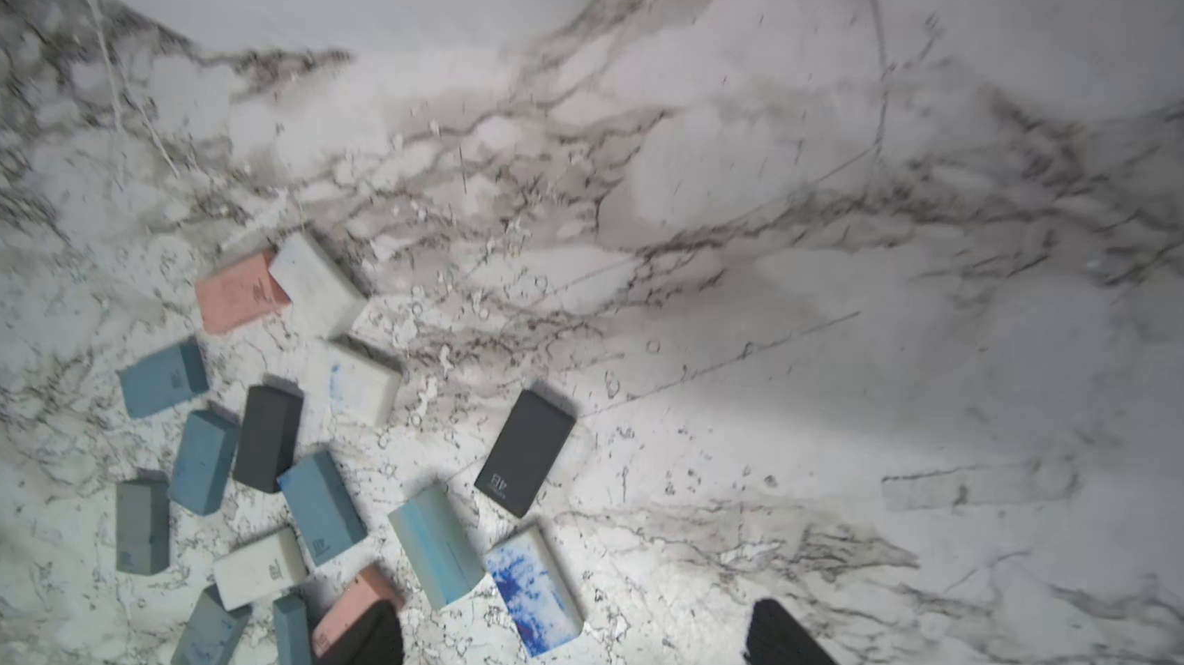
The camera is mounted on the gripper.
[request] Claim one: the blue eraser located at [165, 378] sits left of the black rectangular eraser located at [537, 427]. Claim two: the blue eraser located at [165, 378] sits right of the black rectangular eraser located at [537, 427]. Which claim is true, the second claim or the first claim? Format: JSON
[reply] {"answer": "the first claim"}
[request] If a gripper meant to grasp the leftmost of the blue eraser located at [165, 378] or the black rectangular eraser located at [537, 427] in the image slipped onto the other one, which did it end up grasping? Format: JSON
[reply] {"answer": "the black rectangular eraser"}
